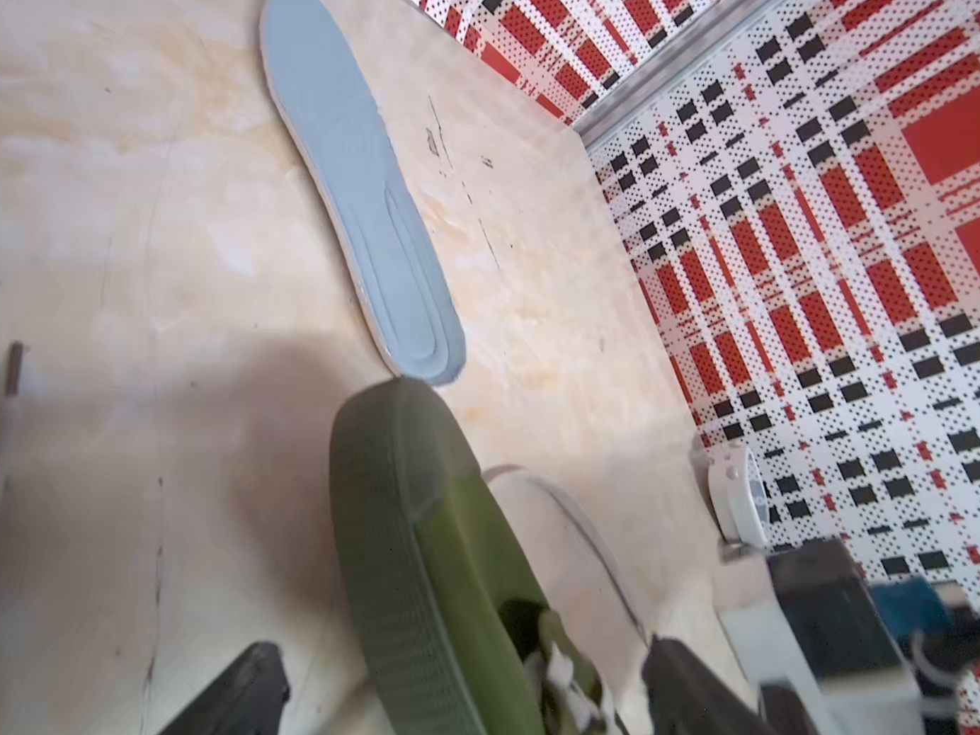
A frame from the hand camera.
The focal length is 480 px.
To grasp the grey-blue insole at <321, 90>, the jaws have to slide left.
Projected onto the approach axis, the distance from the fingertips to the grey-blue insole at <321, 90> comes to 252 mm.
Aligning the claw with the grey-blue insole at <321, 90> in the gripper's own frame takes 80 mm left and 111 mm up.
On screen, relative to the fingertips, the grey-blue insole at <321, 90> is higher.
